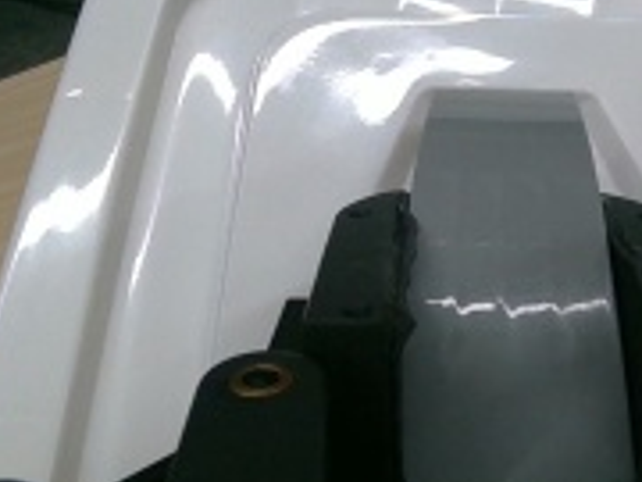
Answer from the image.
**For the spot at column 247, row 62 and the spot at column 558, row 426, whose distance to the camera is larger?**
When the spot at column 247, row 62 and the spot at column 558, row 426 are compared by camera distance, the farther is the spot at column 247, row 62.

**Give the depth of the spot at column 262, row 398 relative to the camera. Roughly is fine.**
Seen from the camera, the spot at column 262, row 398 lies at a depth of 7cm.

**distance camera the spot at column 315, row 455
Roughly is fine.**
The spot at column 315, row 455 sits 6cm from the camera.

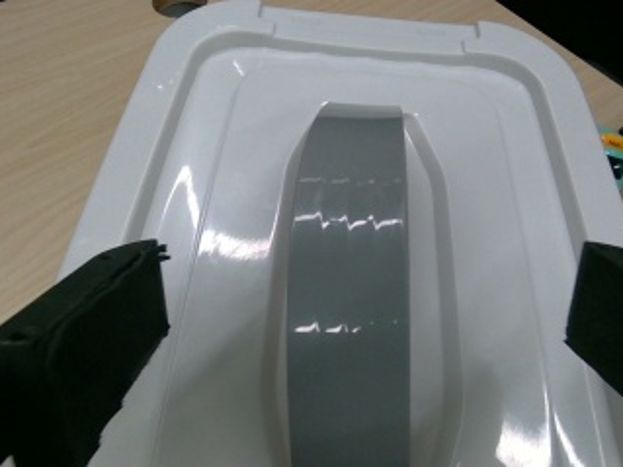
**For the spot at column 100, row 26 and the spot at column 4, row 174, whose distance to the camera is larger?**
When the spot at column 100, row 26 and the spot at column 4, row 174 are compared by camera distance, the farther is the spot at column 100, row 26.

**Give the depth of the spot at column 151, row 69 relative to the camera. Roughly is fine.**
Seen from the camera, the spot at column 151, row 69 lies at a depth of 22cm.

**distance camera the spot at column 161, row 61
Roughly is fine.**
The spot at column 161, row 61 sits 23cm from the camera.

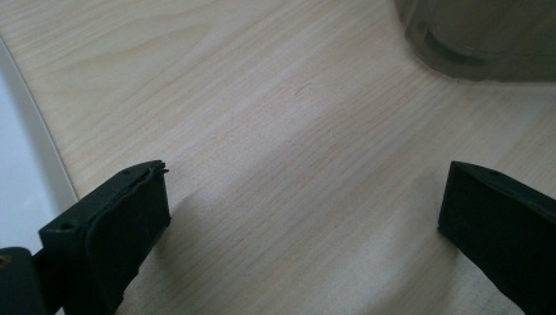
**For the spot at column 306, row 127 and the spot at column 236, row 21, whose distance to the camera is larger?**
When the spot at column 306, row 127 and the spot at column 236, row 21 are compared by camera distance, the farther is the spot at column 236, row 21.

**Give the depth of the spot at column 255, row 104 relative to the camera. Roughly is fine.**
Seen from the camera, the spot at column 255, row 104 lies at a depth of 12cm.

**distance camera the spot at column 468, row 78
Roughly is fine.**
The spot at column 468, row 78 sits 13cm from the camera.

